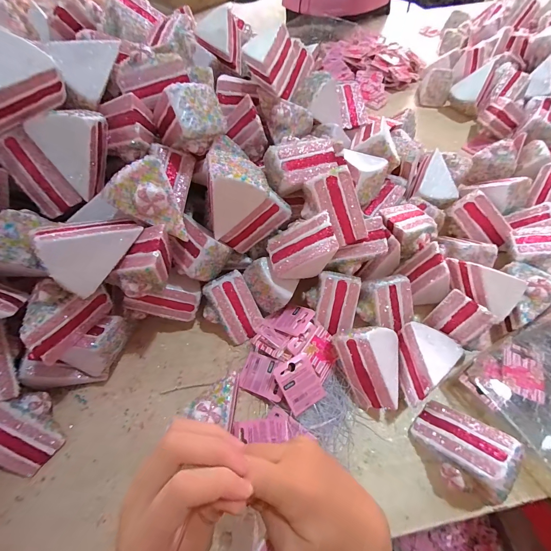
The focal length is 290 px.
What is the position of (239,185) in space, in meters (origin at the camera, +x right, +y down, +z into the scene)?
(-0.037, -0.092, 0.297)

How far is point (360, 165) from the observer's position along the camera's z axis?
368 mm

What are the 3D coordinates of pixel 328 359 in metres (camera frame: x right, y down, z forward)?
(0.065, 0.103, 0.358)

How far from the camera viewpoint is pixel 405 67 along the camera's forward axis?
0.67m

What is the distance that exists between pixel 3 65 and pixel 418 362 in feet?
1.57

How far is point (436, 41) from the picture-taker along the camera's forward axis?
810mm

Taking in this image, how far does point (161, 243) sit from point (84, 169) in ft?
0.40

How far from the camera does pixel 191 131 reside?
12.04 inches

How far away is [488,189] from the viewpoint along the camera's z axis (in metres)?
0.44

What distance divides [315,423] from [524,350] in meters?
0.26

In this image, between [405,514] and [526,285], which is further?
[526,285]

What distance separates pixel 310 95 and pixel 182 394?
0.43m

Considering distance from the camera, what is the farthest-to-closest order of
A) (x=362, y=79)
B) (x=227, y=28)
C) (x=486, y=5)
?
(x=486, y=5) > (x=362, y=79) > (x=227, y=28)

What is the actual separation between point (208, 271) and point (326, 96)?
0.30 m

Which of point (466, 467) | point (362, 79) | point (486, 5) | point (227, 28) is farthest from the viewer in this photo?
point (486, 5)

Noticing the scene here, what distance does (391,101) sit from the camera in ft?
2.15

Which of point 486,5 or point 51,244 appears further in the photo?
point 486,5

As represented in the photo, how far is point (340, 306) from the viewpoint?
36.3 cm

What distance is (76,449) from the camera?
1.085 ft

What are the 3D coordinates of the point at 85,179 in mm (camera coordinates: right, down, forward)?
(-202, -101, 309)

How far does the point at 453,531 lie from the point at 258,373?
87.7 cm

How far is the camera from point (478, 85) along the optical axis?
1.899 feet

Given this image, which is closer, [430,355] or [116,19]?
[430,355]
